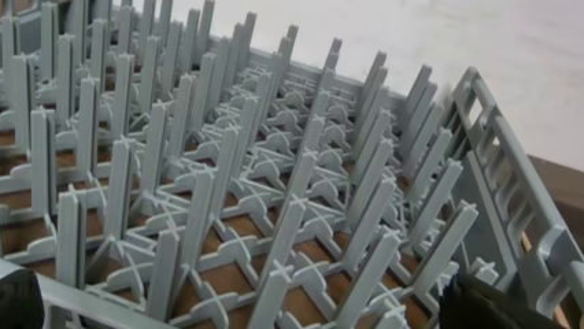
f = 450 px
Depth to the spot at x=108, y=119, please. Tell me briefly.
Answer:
Depth: 0.389 m.
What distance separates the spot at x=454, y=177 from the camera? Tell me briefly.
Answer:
Depth: 0.362 m.
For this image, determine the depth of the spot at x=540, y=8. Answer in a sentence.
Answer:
The depth is 0.535 m.
